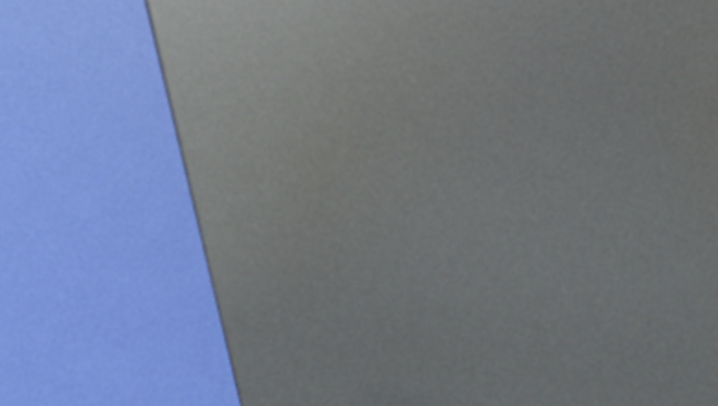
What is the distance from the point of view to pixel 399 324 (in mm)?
118

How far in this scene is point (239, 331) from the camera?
12.3cm

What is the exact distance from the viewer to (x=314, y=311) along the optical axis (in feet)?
0.393

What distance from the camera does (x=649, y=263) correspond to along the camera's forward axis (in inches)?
4.24

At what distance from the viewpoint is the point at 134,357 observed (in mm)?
227

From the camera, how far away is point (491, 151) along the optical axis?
10.4 cm

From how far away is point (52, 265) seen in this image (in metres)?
0.216

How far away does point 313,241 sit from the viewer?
114 mm
